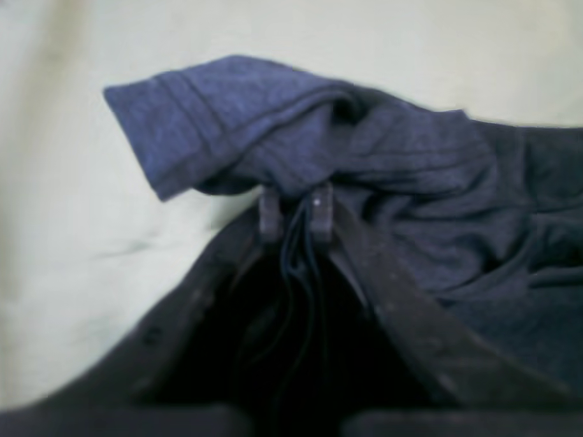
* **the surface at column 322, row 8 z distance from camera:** 27.4 cm.
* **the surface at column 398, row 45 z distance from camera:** 25.4 cm.
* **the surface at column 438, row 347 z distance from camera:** 5.7 cm.
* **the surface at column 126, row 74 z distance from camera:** 28.1 cm.
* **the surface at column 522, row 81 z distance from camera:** 23.3 cm.
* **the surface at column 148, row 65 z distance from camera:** 28.0 cm.
